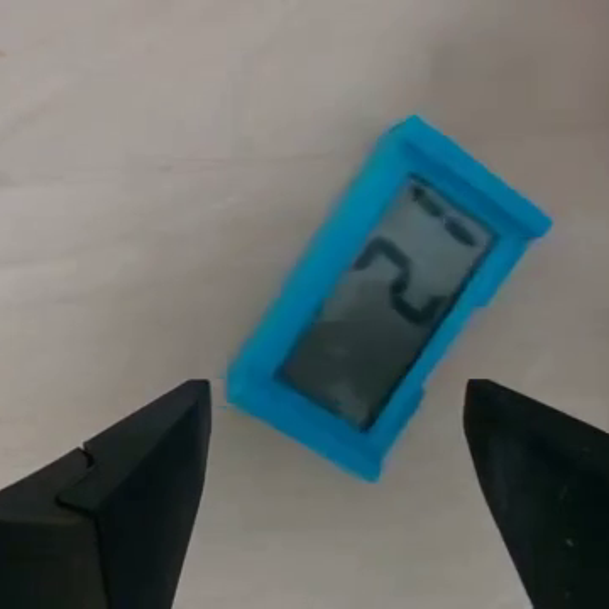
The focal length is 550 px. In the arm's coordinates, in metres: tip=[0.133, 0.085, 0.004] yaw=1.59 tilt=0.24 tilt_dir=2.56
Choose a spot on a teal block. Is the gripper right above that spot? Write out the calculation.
Teal block: pixel (388, 291)
Spot straight below the gripper: (333, 394)
Gap right in the picture ≈ 0.011 m
Gap up in the picture ≈ 0.021 m
Picture right, in the arm's axes = (cos(yaw), sin(yaw)) = (cos(1.59), sin(1.59)) = (-0.019, 1.000)
Picture up, in the arm's axes = (-sin(yaw), cos(yaw)) = (-1.000, -0.019)
Move = gap right * picture right + gap up * picture up = 0.011 * (-0.019, 1.000) + 0.021 * (-1.000, -0.019) = (-0.021, 0.011) m
Target = tip + move = (0.133, 0.085) + (-0.021, 0.011) = (0.112, 0.096) m
Distance to move = sqrt((-0.021)^2 + 0.011^2) = 0.024 m
Lined up (within 0.02 m)? 0.024 >= 0.02, so no
